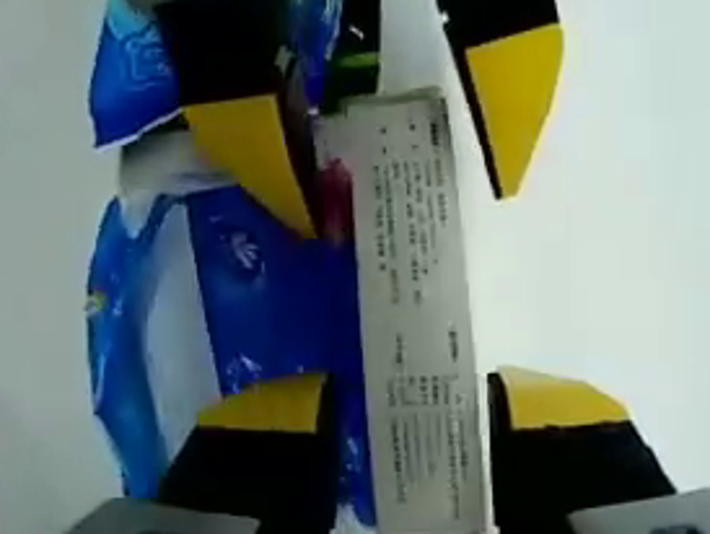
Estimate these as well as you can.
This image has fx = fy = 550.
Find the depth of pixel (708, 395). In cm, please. That's 16.2 cm.
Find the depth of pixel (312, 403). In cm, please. That's 10.3 cm.
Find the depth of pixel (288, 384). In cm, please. That's 11.2 cm.
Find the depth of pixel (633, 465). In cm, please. That's 7.2 cm.
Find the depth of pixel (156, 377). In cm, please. That's 16.0 cm.
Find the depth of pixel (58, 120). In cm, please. That's 25.0 cm.
